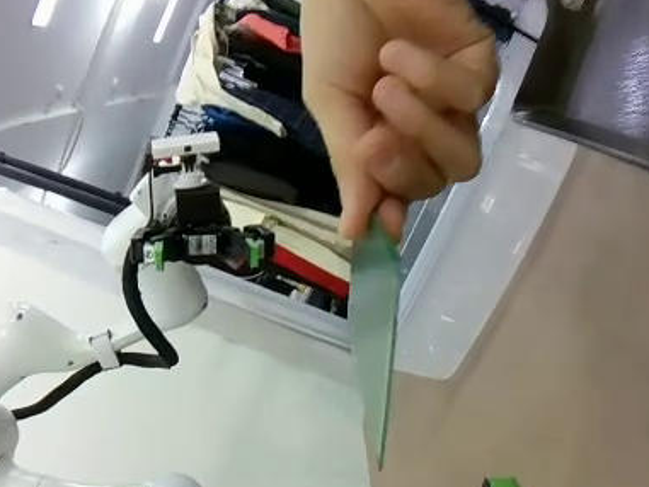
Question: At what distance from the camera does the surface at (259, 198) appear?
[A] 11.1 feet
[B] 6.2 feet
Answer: B

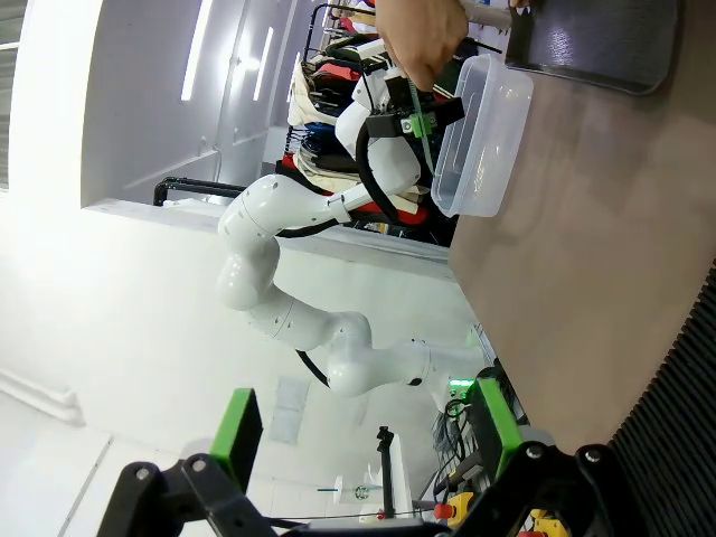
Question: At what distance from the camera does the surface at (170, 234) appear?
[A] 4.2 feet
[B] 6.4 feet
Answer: B

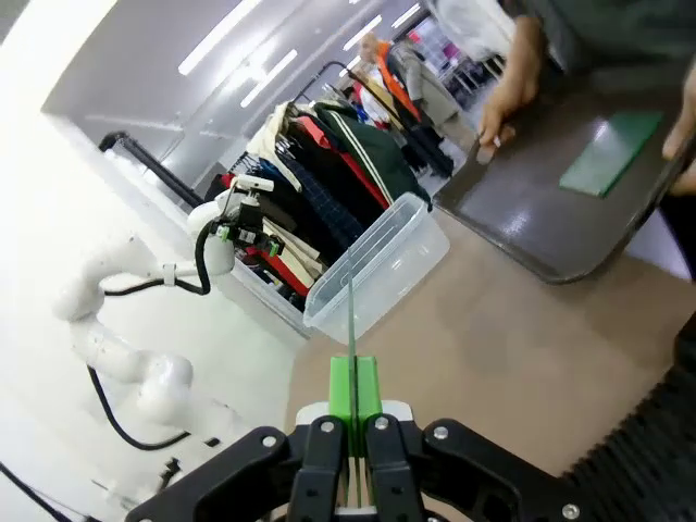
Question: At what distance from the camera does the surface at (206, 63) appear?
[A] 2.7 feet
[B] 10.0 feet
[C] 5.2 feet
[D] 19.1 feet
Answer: B

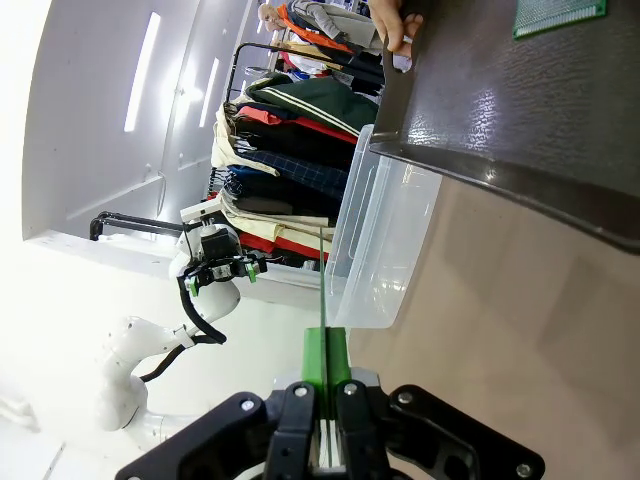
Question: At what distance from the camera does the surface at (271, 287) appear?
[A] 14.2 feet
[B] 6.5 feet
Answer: B

